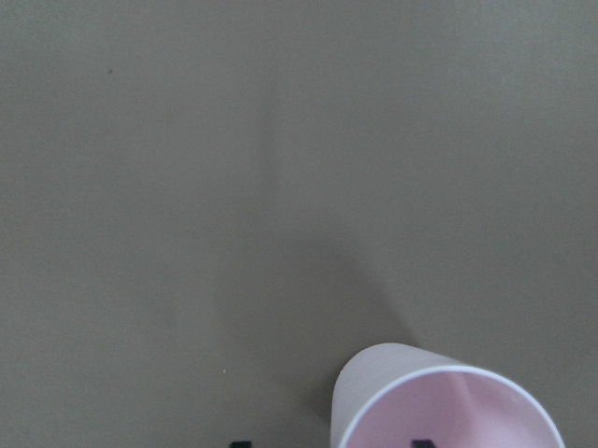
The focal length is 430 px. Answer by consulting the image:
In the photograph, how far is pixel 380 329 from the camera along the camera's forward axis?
0.712 ft

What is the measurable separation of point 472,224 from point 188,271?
14.4 centimetres

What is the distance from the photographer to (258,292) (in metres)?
0.215

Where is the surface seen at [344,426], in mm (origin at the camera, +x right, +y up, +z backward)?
(16, -73, -160)

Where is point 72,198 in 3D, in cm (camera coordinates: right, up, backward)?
(-11.2, 1.4, -21.3)

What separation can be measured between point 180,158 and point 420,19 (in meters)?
0.141

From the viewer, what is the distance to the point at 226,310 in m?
0.214

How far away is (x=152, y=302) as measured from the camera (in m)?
0.213

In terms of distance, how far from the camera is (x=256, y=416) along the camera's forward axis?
21.3cm

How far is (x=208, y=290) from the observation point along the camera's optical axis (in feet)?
0.703

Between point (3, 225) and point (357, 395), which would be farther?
point (3, 225)

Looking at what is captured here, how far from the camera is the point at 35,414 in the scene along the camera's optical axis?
0.210 metres

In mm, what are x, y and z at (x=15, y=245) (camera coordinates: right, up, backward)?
(-139, -9, -212)

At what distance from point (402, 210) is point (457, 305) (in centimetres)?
5.5

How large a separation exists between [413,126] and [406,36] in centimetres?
4.6

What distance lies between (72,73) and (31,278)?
0.103 meters

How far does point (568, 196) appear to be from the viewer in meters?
0.223

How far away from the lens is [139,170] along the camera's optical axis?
21.5 cm

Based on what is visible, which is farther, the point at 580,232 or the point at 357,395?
the point at 580,232
